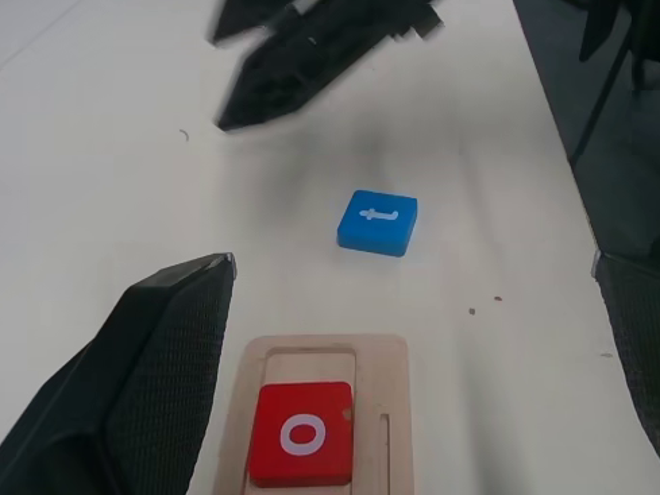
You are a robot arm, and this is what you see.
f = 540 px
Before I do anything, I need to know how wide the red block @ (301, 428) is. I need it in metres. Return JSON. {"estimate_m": 0.031}
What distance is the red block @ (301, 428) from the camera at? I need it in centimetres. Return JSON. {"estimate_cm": 16.6}
